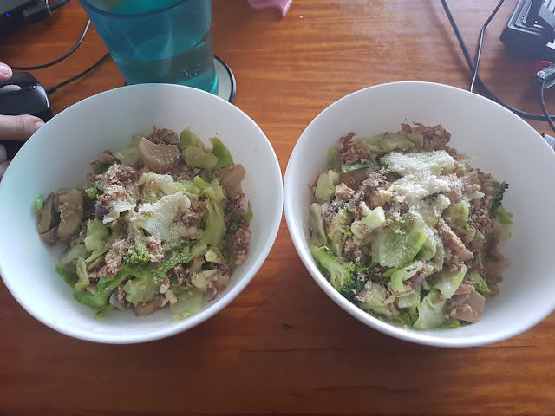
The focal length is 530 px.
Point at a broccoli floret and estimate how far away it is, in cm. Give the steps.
Position in the image: (342, 272)
Endpoints: (310, 247), (363, 289)
Size in pixels = sqrt((363 - 310)^2 + (289 - 247)^2) = 68 px
Physical size ≈ 4.3 cm
Depth = focal length * physical size / size in pixels = 530 * 4.3 / 68 = 33.5 cm
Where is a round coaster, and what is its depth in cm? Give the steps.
Position in the image: (225, 81)
Endpoints: (217, 56), (231, 103)
Size in pixels = sqrt((231 - 217)^2 + (103 - 56)^2) = 49 px
Physical size ≈ 4.4 cm
Depth = focal length * physical size / size in pixels = 530 * 4.4 / 49 = 47.6 cm
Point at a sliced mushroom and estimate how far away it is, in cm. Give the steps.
Position in the image: (70, 213)
Endpoints: (66, 237), (74, 189)
Size in pixels = sqrt((74 - 66)^2 + (237 - 189)^2) = 49 px
Physical size ≈ 3.5 cm
Depth = focal length * physical size / size in pixels = 530 * 3.5 / 49 = 37.9 cm
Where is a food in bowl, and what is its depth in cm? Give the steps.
Position in the image: (152, 225)
Endpoints: (56, 267), (240, 187)
Size in pixels = sqrt((240 - 56)^2 + (267 - 187)^2) = 201 px
Physical size ≈ 13.8 cm
Depth = focal length * physical size / size in pixels = 530 * 13.8 / 201 = 36.4 cm
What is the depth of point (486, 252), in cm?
38.2
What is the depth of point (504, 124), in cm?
38.4
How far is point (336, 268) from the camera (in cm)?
34.3
